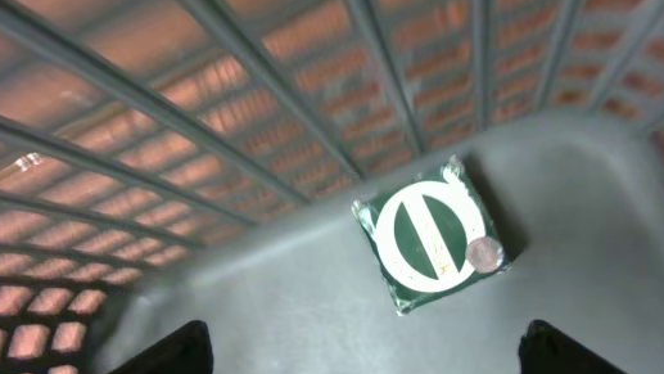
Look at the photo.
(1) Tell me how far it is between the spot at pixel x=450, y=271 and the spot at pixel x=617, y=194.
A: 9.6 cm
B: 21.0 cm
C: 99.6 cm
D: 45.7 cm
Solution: A
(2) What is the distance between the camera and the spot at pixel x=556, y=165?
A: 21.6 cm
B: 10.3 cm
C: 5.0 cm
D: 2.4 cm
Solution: A
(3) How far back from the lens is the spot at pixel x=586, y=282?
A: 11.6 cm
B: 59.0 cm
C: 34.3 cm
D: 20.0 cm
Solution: D
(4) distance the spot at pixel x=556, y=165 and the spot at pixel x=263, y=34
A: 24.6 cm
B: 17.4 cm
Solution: B
